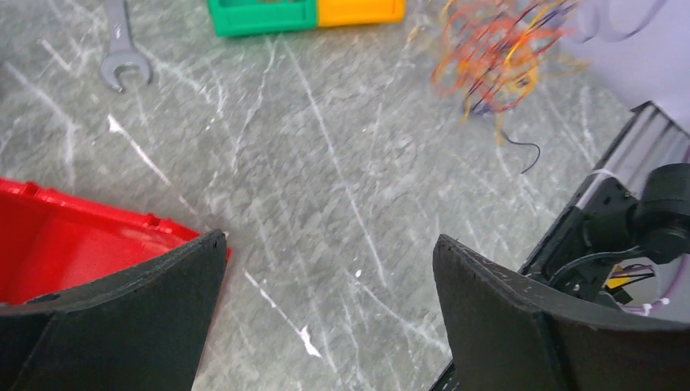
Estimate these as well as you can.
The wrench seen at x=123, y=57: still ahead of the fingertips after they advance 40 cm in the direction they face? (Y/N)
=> N.
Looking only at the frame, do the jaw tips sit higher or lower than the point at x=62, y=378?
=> Higher.
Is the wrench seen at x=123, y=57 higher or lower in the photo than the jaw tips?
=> Higher.
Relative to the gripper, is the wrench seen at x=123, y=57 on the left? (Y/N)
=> Y.
